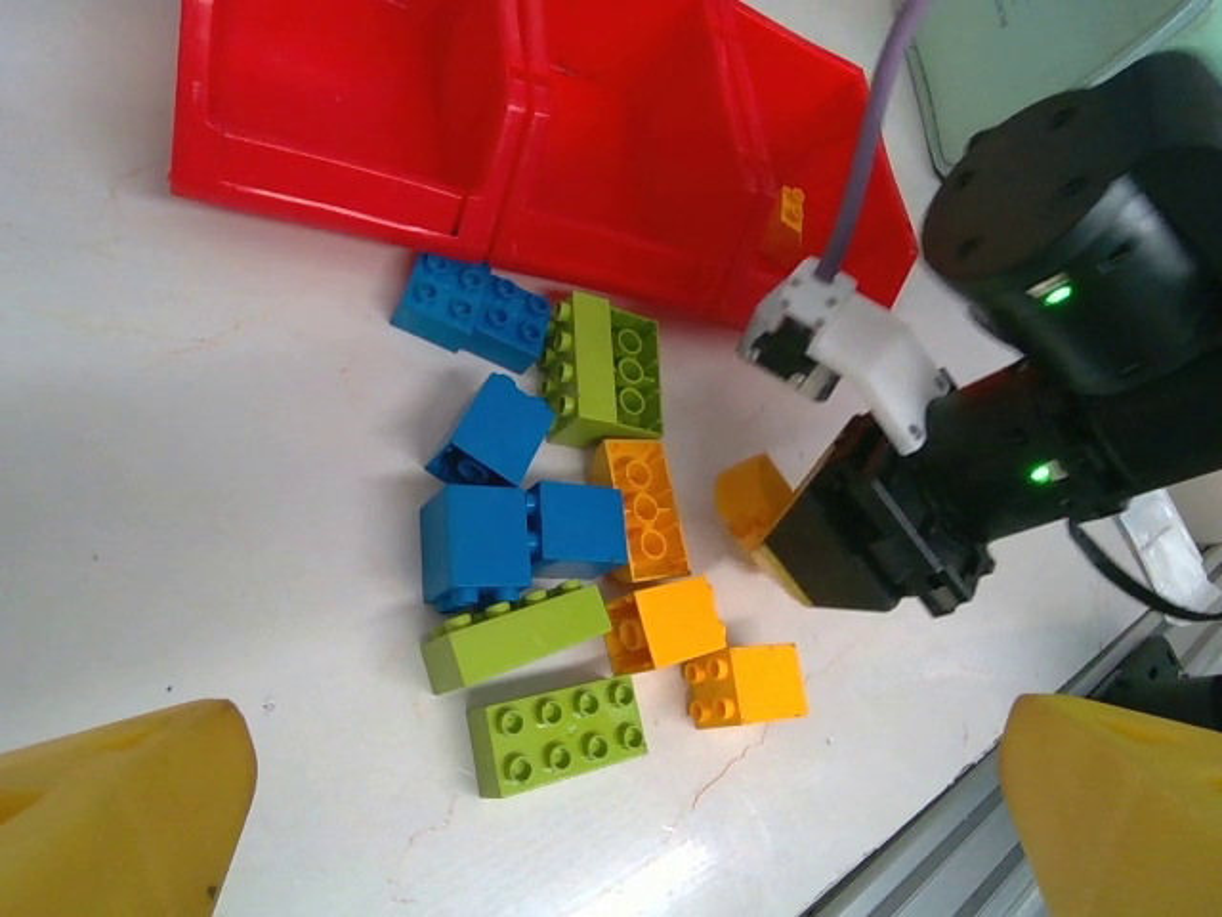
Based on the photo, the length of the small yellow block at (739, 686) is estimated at 4.8 centimetres.
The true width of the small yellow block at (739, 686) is 3.0 centimetres.
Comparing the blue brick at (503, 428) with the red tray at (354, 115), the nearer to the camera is the blue brick.
